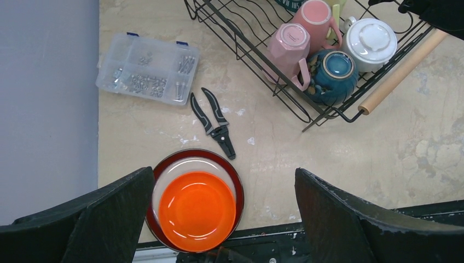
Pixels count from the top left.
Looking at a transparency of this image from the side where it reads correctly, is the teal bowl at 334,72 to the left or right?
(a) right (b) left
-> (a) right
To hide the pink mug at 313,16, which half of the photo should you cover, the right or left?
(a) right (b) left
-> (a) right
